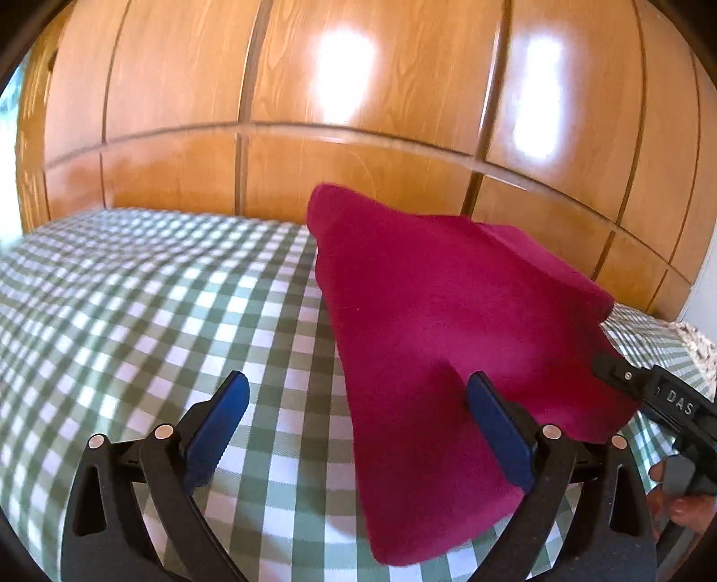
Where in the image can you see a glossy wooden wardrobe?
(359, 112)

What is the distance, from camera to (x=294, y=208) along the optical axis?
43.1 centimetres

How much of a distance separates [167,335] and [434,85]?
44.7 cm

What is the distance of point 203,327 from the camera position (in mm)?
186

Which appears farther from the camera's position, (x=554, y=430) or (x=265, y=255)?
(x=265, y=255)

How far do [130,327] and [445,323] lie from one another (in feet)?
0.721

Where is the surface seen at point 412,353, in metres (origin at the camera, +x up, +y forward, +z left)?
(-0.023, 0.112, -0.022)

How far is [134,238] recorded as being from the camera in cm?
26.9

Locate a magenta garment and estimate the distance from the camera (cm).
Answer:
(430, 323), 12.2 cm

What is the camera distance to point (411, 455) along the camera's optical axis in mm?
87

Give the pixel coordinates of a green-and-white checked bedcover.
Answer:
(148,314)

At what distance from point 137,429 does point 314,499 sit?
10.7cm

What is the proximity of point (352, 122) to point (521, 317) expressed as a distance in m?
0.359

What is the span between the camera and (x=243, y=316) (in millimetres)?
205

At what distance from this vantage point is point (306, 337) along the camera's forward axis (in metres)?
0.204

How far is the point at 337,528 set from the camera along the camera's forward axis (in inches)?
3.96

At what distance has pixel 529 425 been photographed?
0.224 ft

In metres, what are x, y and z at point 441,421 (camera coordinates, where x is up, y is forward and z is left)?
(-0.046, 0.094, -0.031)

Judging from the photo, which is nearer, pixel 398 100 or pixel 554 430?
pixel 554 430
